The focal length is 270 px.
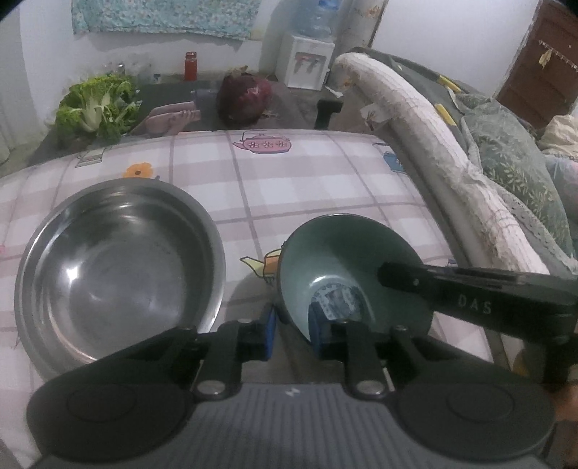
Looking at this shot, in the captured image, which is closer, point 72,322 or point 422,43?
point 72,322

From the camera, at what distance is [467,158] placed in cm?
33.2

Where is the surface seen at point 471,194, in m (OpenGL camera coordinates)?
(0.236, 0.067, -0.291)

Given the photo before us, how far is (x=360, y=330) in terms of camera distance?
0.100 m

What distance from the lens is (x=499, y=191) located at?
0.297m

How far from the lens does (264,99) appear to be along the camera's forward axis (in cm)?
40.2

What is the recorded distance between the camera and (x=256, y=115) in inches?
16.35

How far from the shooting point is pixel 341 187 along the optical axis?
0.308 metres

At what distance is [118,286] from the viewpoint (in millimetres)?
184

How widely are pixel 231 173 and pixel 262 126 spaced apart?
20.1cm

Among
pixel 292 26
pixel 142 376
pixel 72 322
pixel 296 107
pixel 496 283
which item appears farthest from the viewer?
pixel 292 26

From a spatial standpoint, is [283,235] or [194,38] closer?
[283,235]

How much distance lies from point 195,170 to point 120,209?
0.354 feet

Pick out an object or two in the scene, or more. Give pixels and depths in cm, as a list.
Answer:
- large steel bowl (116,267): 18.9 cm
- table (318,180): 30.5 cm
- red cabbage (246,97): 38.4 cm
- green ceramic bowl (347,267): 20.6 cm
- red jar (190,65): 131.1 cm

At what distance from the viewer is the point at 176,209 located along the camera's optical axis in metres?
0.197

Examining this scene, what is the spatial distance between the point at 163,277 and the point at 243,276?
0.217 feet

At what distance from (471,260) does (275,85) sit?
549 millimetres

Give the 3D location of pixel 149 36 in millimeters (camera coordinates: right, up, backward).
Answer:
(-892, 1327, -1140)
